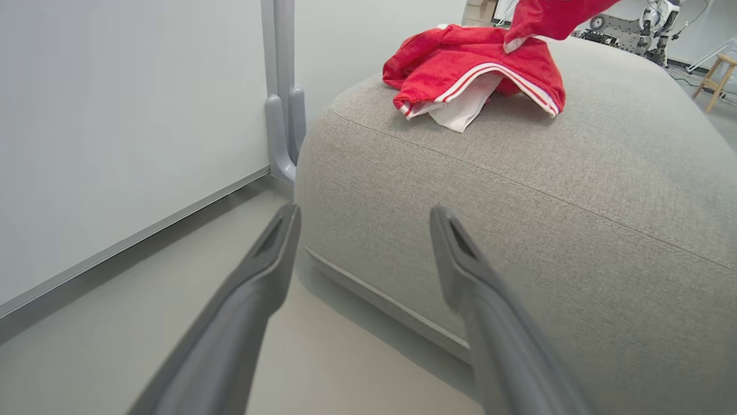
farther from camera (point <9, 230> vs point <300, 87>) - Point <300, 87>.
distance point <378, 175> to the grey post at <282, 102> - 16.3 inches.
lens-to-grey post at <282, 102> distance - 26.6 inches.
